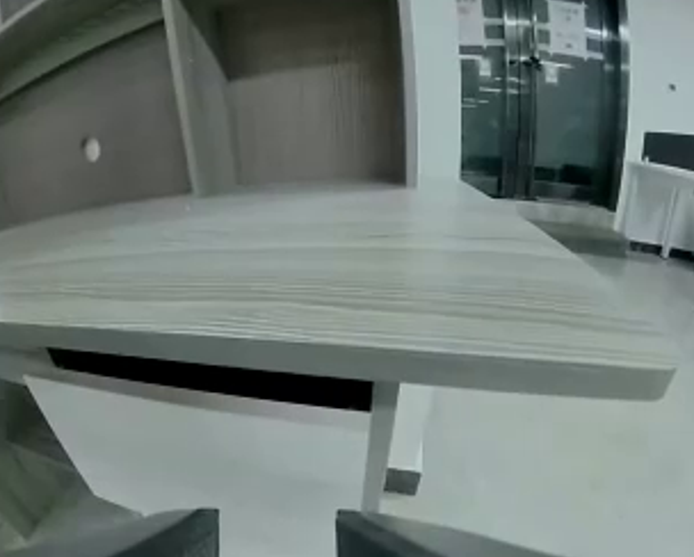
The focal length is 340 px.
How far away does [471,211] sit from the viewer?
0.840 feet

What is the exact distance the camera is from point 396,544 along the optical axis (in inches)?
2.95

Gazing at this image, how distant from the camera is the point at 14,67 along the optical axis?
0.434 meters

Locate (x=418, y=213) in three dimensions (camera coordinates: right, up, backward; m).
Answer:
(0.050, 0.045, -0.247)

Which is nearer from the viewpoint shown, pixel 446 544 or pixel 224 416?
pixel 446 544

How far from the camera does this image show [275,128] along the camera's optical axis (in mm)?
486

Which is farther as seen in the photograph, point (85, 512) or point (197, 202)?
point (85, 512)

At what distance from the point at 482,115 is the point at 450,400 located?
8.231 ft

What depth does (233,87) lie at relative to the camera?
0.469 m

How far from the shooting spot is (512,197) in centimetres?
290.5

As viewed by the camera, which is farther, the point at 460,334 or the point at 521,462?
the point at 521,462

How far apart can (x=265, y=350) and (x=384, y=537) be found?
0.204ft

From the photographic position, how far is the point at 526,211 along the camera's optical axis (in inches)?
108.54

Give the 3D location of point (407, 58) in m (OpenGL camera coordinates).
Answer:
(0.069, 0.228, -0.348)

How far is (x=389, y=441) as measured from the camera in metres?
0.152

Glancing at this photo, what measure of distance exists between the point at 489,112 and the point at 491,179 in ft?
1.716

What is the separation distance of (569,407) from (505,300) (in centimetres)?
120.5

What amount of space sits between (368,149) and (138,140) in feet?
1.242

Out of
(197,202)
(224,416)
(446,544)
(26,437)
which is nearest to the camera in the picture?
(446,544)

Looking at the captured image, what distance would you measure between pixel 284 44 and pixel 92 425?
507 millimetres

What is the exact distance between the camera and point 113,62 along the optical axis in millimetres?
461

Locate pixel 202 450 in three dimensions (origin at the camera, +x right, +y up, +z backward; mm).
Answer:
(-67, -81, -140)

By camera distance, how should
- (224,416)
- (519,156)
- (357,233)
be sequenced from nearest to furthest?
1. (224,416)
2. (357,233)
3. (519,156)
